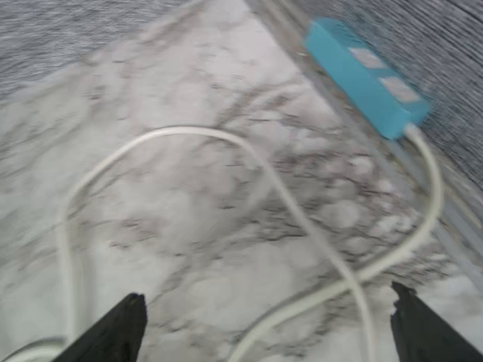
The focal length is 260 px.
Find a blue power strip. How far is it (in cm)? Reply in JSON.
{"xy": [387, 98], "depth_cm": 25.7}
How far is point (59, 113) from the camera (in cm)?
33.9
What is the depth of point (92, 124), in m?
0.318
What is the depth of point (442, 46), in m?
0.213
